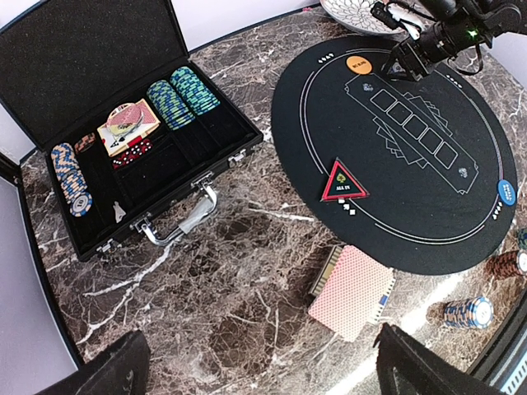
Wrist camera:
Input: how much further forward from fingertips to the case
Use centimetres. Digits only.
Output: 31.2
Input: How big a vertical shift, in the gripper's frame, aims the gripper at the case, in centimetres? Digits only. Positive means down.
Output: -14.2
Input: Right or left: which way to slide the gripper toward the case?
Output: left
